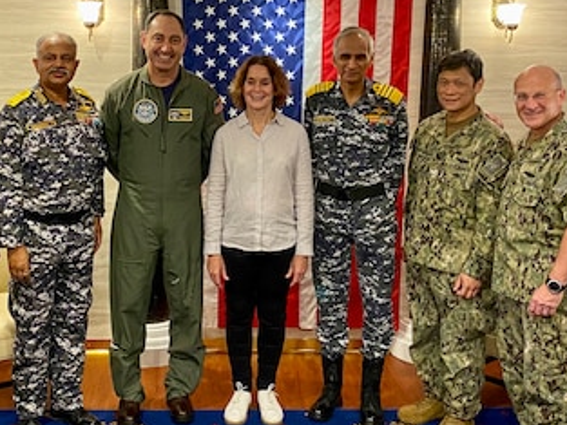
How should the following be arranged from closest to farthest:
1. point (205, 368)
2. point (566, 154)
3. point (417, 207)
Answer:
point (566, 154)
point (417, 207)
point (205, 368)

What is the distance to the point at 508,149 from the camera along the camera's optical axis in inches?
141

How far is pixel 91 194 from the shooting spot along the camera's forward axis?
144 inches

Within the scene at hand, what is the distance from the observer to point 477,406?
12.7 feet

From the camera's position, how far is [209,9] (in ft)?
15.9

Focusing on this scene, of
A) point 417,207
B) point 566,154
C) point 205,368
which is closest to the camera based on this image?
point 566,154

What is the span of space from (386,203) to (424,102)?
1243 millimetres

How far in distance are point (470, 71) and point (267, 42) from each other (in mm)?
1616

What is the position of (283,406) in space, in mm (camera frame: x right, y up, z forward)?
(-3, -938, 4288)

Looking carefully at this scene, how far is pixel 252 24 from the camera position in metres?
4.86

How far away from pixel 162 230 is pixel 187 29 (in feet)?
5.03

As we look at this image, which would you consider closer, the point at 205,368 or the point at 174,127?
the point at 174,127

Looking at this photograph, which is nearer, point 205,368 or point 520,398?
point 520,398

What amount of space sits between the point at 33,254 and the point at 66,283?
0.21m

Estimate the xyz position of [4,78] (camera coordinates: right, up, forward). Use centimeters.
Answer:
(-158, 76, 484)

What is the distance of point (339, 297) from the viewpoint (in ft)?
13.1

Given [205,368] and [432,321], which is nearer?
[432,321]

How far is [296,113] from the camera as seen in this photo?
5022mm

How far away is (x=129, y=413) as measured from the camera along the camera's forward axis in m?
3.94

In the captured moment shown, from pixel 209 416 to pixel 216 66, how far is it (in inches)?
76.6

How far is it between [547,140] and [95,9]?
2589mm

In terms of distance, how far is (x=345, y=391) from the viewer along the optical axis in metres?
4.50

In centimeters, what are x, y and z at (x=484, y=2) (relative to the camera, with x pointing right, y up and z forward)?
(114, 119, 508)
